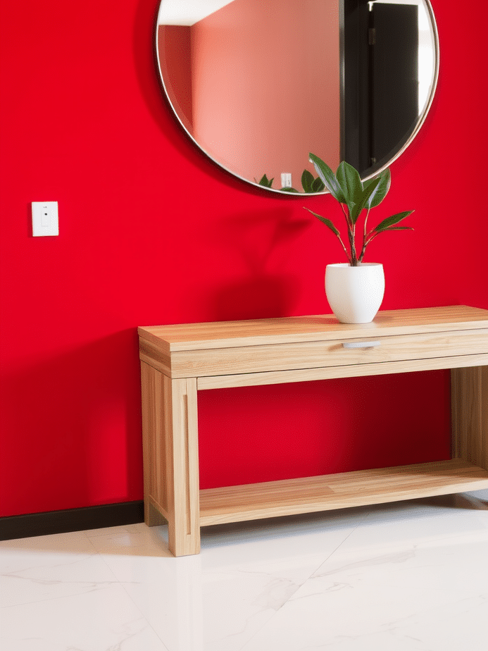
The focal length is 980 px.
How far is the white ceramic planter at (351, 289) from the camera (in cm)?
309.4
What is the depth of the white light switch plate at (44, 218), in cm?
301.8
